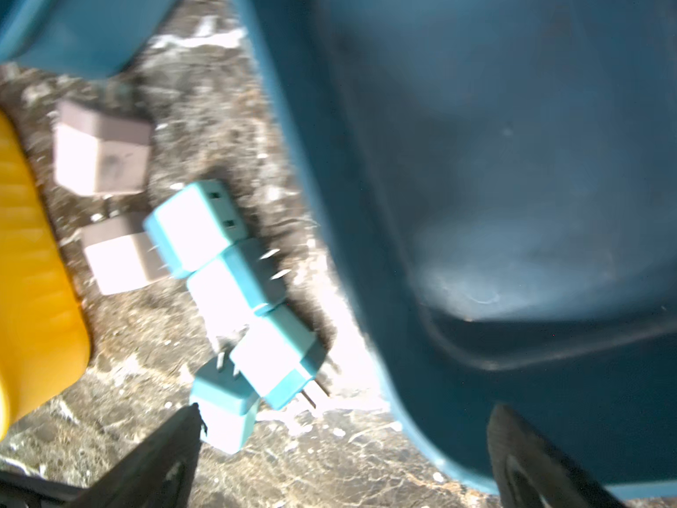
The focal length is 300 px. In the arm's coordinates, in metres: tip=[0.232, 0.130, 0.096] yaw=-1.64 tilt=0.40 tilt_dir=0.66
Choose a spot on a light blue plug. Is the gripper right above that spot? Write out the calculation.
Light blue plug: pixel (193, 225)
Going straight down, the gripper lands at: (382, 315)
Gap right in the image ≈ -0.107 m
Gap up in the image ≈ 0.050 m
Image right, in the arm's axes = (cos(yaw), sin(yaw)) = (cos(-1.64), sin(-1.64)) = (-0.069, -0.998)
Image up, in the arm's axes = (-sin(yaw), cos(yaw)) = (0.998, -0.069)
Move = gap right * image right + gap up * image up = -0.107 * (-0.069, -0.998) + 0.050 * (0.998, -0.069) = (0.057, 0.103) m
Goal = tip + move = (0.232, 0.130) + (0.057, 0.103) = (0.289, 0.233) m
Length of the move = sqrt(0.057^2 + 0.103^2) = 0.118 m
Lined up (within 0.02 m)? 0.118 >= 0.02, so no
